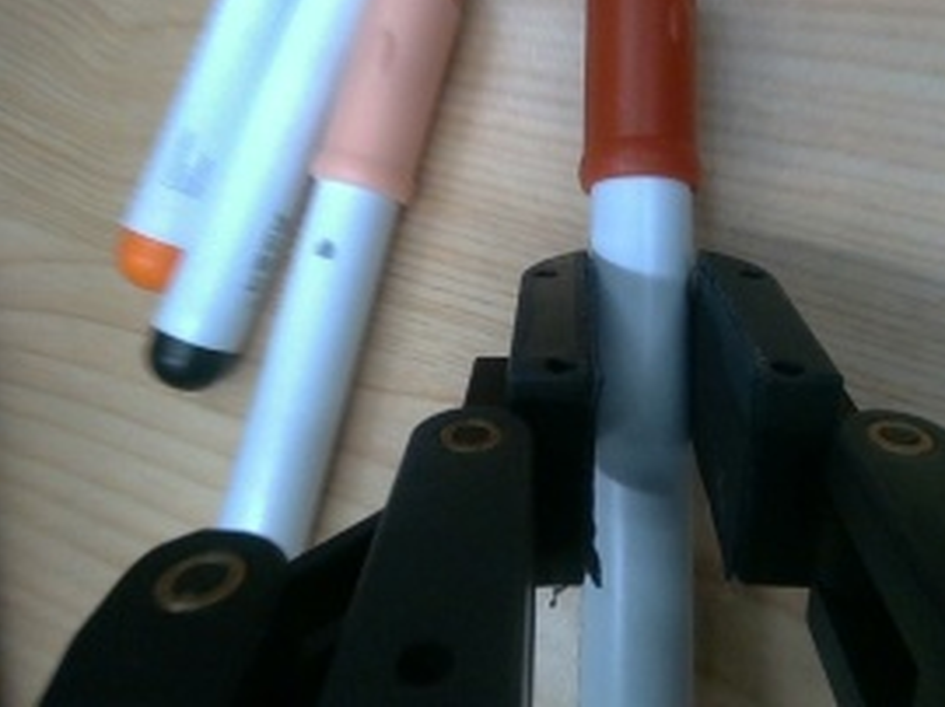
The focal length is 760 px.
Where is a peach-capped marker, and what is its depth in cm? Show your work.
Pixel: (369, 155)
Opposite edges: (302, 225), (386, 250)
Apparent span = sqrt((386 - 302)^2 + (250 - 225)^2) = 88 px
Real span ≈ 1.5 cm
Distance = focal length * real span / apparent span = 760 * 1.5 / 88 = 13.0 cm
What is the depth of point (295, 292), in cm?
12.8
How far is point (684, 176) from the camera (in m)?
0.097
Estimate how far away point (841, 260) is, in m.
0.119
